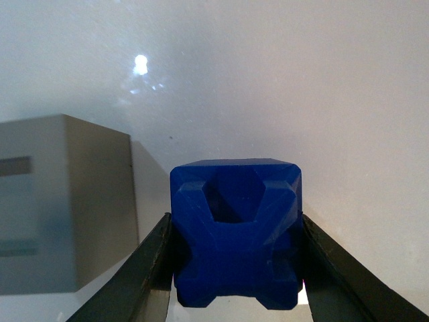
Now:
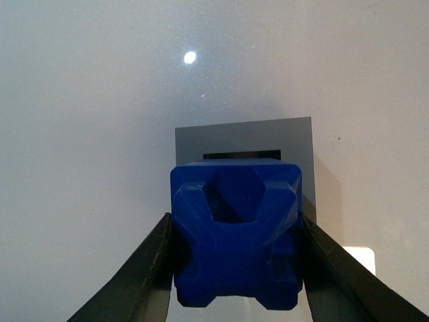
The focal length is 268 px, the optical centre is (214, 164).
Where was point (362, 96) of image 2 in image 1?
[192, 90]
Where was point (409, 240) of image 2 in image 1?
hidden
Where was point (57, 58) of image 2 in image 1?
out of view
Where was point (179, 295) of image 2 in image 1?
on the gripper
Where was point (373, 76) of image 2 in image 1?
[202, 67]
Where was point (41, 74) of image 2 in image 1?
out of view
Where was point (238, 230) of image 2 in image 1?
on the gripper
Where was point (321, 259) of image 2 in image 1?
on the gripper
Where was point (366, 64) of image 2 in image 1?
[194, 53]
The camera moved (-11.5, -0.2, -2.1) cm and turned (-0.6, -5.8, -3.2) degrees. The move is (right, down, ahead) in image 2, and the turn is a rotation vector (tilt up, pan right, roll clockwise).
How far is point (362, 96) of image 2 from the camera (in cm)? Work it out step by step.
In image 1: (192, 90)
Lens distortion: small
Corrected for the turn = (192, 90) rotated by (0.6, 5.8, 3.2) degrees = (223, 87)
Disparity in x = 223 − 362 = -139 px
Pixels from centre = 223 − 214 = 9 px
Depth = (focal length × move right − pixels from centre × move ahead) / disparity = (268 × (-11.5) − 9 × (-2.1)) / (-139) = (-3082 − (-18.9)) / (-139) = -3063.1 / (-139) = 22.0 cm
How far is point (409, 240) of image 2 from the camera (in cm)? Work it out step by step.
In image 1: hidden, so can't triangulate
Depth ≈ 21.0 cm
